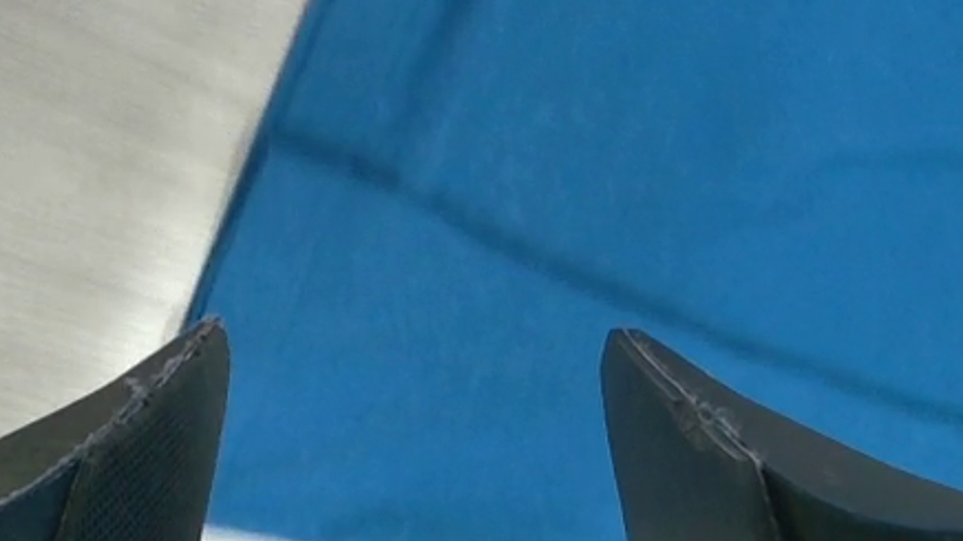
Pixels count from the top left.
| fingertip plane to the blue t-shirt @ (705, 100) (mm) | 148 |
| sideways move to the blue t-shirt @ (705, 100) (mm; use signs: + is right) | 97 |
